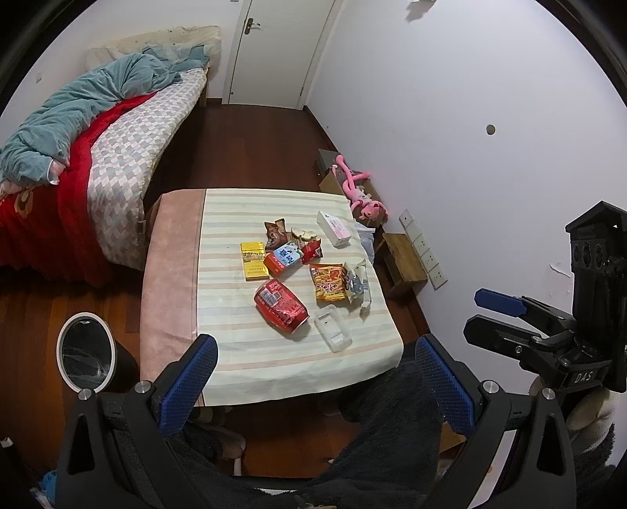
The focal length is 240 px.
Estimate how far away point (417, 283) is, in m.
1.141
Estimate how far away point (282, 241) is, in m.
0.595
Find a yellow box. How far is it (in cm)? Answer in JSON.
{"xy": [253, 260], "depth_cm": 54.8}
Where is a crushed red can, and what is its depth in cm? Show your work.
Position in the image: (280, 305)
Endpoints: (261, 286), (297, 327)
Size in the image = √((297 - 261)² + (327 - 286)²) = 55 px
Physical size ≈ 10.8 cm
Distance from the camera = focal length · physical size / size in the image = 240 · 10.8 / 55 = 47.1 cm
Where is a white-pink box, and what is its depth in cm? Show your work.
Position in the image: (334, 228)
Endpoints: (323, 212), (346, 246)
Size in the image = √((346 - 323)² + (246 - 212)²) = 41 px
Physical size ≈ 11.8 cm
Distance from the camera = focal length · physical size / size in the image = 240 · 11.8 / 41 = 69.1 cm
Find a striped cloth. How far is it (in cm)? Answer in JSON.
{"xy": [243, 352], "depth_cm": 43.7}
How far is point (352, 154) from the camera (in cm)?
161.6
